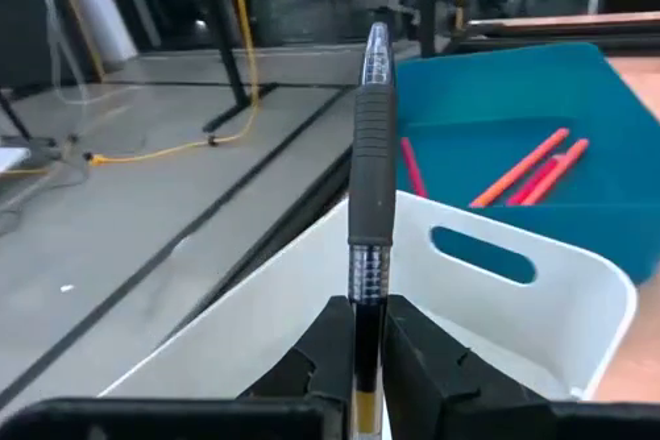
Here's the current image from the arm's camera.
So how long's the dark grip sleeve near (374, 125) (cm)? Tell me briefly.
3.5 centimetres, roughly.
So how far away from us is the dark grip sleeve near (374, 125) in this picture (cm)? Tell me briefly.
The camera is 9.3 centimetres from the dark grip sleeve near (374, 125).
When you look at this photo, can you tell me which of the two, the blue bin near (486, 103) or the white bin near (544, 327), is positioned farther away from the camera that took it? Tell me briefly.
The blue bin.
